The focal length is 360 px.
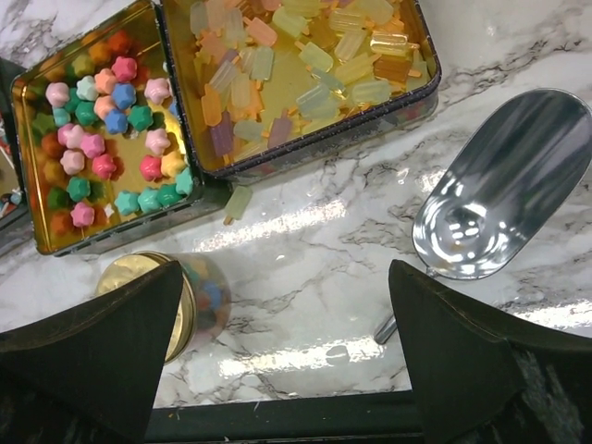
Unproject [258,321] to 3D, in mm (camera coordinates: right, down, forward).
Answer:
(-33, 79, 295)

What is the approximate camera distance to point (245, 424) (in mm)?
296

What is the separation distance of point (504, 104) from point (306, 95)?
140 mm

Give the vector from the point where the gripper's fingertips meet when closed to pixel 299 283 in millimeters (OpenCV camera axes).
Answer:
(7, 27, 136)

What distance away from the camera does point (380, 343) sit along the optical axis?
0.262 m

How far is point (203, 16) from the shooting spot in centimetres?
30.7

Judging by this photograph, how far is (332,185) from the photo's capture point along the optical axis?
0.279m

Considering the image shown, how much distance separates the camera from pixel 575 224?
225 millimetres

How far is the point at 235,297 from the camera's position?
30.3 centimetres

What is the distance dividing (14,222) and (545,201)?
0.426 m

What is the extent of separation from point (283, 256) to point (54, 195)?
232 millimetres

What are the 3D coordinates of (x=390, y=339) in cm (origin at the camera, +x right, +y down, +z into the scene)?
(6.6, 8.3, 26.0)

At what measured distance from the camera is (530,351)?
61 mm

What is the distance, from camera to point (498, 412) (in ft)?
0.232

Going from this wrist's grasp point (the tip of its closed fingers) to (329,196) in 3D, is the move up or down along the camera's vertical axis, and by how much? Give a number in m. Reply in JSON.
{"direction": "up", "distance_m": 0.041}

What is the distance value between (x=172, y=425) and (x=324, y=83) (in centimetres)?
31.9

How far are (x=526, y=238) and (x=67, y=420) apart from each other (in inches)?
8.70

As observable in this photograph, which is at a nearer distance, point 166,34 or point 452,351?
point 452,351

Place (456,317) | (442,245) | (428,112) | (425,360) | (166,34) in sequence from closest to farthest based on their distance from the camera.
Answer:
(456,317) → (425,360) → (442,245) → (428,112) → (166,34)

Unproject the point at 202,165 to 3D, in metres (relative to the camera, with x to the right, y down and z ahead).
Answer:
(-0.068, -0.041, 0.255)

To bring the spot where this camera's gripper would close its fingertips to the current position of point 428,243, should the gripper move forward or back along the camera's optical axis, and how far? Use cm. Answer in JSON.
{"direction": "forward", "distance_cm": 8.3}

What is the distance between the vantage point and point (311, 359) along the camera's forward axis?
0.916 feet

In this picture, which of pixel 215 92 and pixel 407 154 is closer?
pixel 407 154

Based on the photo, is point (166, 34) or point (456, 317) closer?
point (456, 317)

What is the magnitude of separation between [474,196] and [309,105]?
13.7 centimetres

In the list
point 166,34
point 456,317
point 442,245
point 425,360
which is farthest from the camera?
point 166,34

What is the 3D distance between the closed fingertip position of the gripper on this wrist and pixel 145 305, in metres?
0.055
